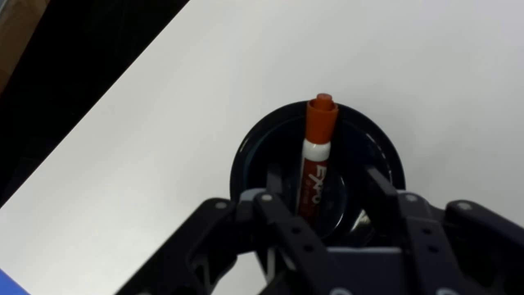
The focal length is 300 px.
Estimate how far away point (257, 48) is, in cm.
29.7
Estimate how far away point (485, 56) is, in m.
0.30
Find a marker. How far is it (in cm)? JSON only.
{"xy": [322, 109], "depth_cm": 16.9}
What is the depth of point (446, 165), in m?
0.27
